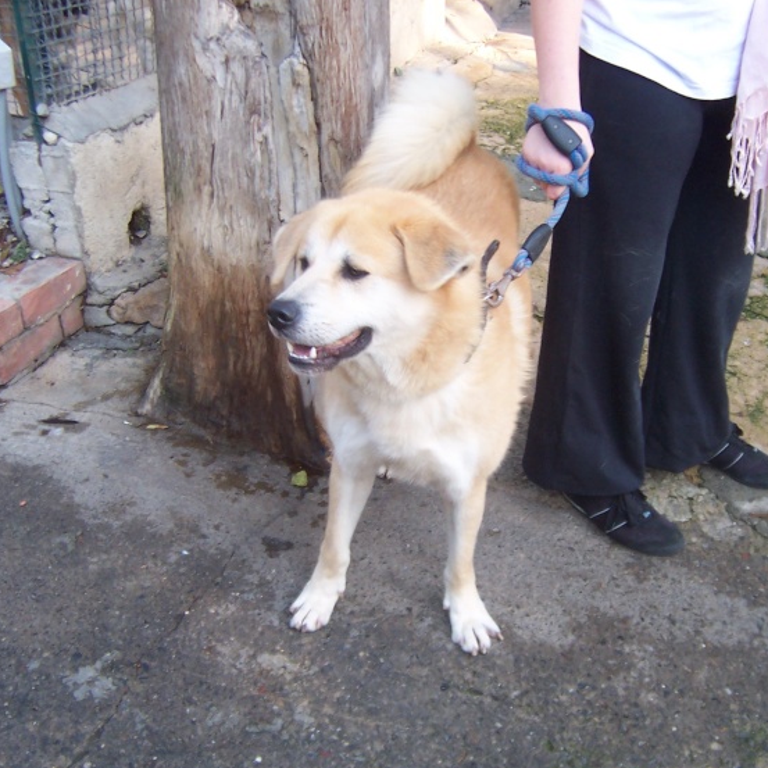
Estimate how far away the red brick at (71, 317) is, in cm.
305.9
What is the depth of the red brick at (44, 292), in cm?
292.6
